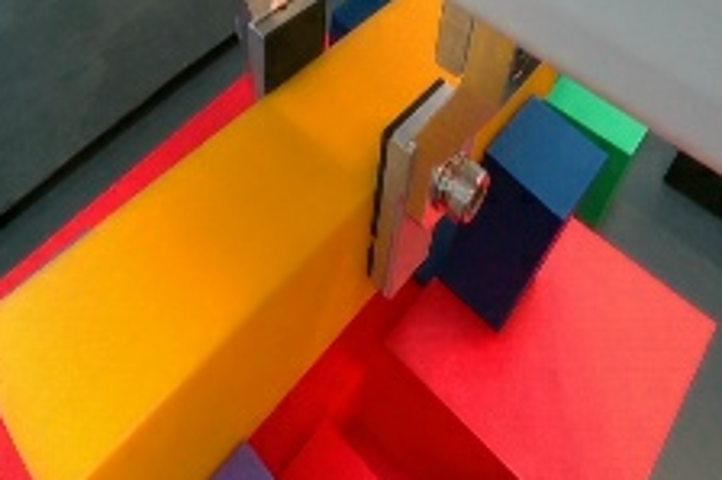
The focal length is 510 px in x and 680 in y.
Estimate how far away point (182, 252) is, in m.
0.11
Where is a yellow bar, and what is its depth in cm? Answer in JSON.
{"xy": [124, 372], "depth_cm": 9.3}
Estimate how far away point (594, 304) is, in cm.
20.5
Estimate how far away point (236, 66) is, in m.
0.36
